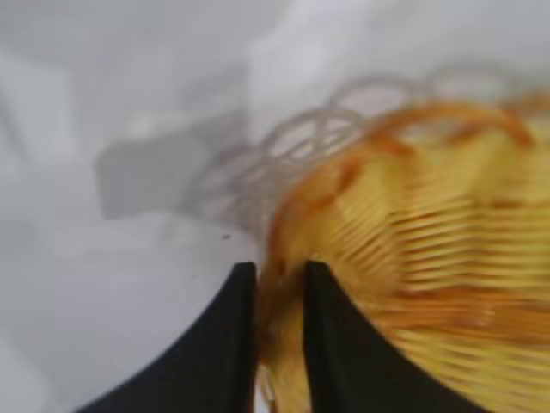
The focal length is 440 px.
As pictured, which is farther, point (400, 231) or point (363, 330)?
point (400, 231)

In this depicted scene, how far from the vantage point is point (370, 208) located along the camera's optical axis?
139 mm

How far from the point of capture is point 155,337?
0.514ft

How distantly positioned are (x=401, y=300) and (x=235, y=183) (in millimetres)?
69

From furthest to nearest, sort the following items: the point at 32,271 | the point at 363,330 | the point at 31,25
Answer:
the point at 32,271 > the point at 31,25 > the point at 363,330

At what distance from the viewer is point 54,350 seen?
0.504 feet

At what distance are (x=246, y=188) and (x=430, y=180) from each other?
58 millimetres

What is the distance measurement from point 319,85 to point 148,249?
75 millimetres

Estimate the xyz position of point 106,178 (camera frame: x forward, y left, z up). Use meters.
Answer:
(0.134, 0.052, 0.005)

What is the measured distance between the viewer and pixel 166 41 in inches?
4.82

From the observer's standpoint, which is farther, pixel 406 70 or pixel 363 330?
pixel 406 70

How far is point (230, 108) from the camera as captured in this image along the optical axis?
131mm

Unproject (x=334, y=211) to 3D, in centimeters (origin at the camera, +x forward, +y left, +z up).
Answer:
(13.8, -1.7, -0.5)

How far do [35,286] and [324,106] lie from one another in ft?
0.36

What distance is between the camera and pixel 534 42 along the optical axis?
0.439 feet

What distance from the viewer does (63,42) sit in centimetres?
12.0

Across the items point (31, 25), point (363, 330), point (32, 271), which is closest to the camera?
point (363, 330)

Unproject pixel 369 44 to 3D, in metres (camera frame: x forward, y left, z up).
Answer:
(0.128, -0.026, 0.043)

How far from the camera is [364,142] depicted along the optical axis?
0.14 m

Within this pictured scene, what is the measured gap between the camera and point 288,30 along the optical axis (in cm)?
12.5

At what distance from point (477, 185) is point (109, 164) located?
0.11 metres

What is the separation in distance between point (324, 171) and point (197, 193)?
1.59 inches
